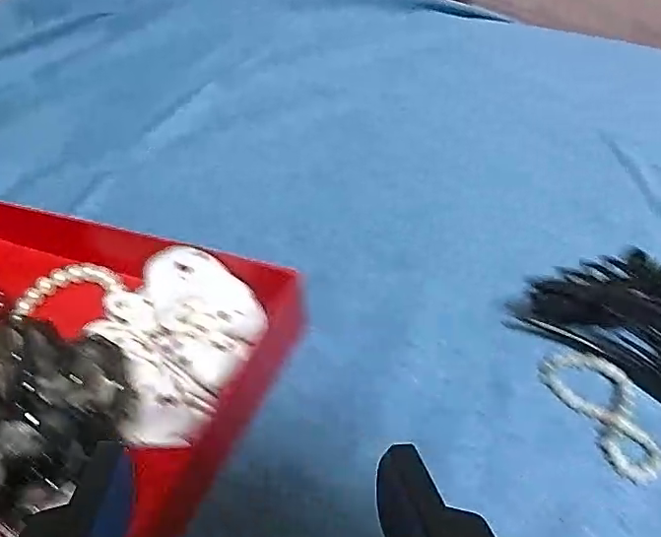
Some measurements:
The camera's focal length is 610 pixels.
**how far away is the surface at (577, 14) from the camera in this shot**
approximately 20.0 inches

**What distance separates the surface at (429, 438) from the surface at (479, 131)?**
approximately 8.8 inches

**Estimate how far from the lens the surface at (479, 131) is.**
approximately 15.0 inches

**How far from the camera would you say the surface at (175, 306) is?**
approximately 9.3 inches

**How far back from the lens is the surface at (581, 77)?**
approximately 16.9 inches

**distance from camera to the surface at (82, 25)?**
approximately 22.6 inches

